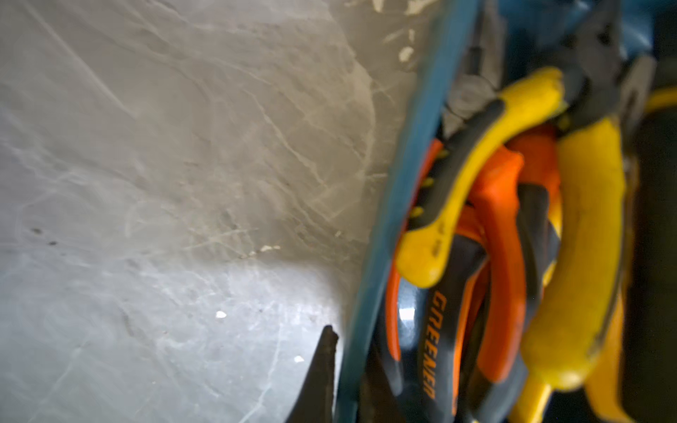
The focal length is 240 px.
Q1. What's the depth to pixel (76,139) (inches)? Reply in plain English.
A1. Pixel (76,139) is at a depth of 4.0 inches.

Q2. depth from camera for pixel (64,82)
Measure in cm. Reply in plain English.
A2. In camera coordinates, pixel (64,82) has a depth of 9.9 centimeters.

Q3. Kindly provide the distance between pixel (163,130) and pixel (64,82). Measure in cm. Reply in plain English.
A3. The distance separating pixel (163,130) and pixel (64,82) is roughly 4.1 centimeters.

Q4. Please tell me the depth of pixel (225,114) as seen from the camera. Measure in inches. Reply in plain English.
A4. From the viewpoint of this photo, pixel (225,114) is 4.2 inches away.

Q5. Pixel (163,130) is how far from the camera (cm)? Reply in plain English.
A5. Pixel (163,130) has a depth from the camera of 10.6 centimeters.

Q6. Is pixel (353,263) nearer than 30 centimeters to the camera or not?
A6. yes

